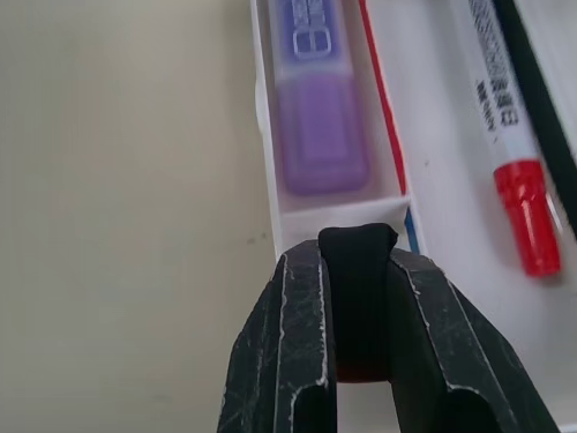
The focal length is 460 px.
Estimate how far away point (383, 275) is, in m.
0.09
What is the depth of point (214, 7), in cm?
17.4
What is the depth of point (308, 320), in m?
0.07
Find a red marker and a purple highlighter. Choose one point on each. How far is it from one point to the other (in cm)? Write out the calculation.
Red marker: at (503, 117), depth ≈ 13.8 cm
Purple highlighter: at (319, 110), depth ≈ 13.7 cm
Gap in the image plane ≈ 5.6 cm
Depth gap = 13.8 - 13.7 = 0.1 cm
Total distance = √(gap in the image plane² + depth gap²) = √(5.6² + 0.1²) = 5.6 cm
